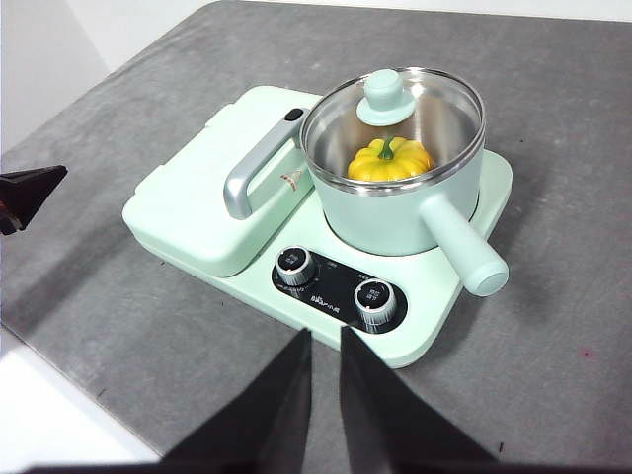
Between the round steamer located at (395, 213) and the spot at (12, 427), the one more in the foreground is the round steamer located at (395, 213).
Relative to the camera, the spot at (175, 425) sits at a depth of 403 mm.
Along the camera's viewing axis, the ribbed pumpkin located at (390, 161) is 406 mm out.
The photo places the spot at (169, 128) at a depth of 720 mm.
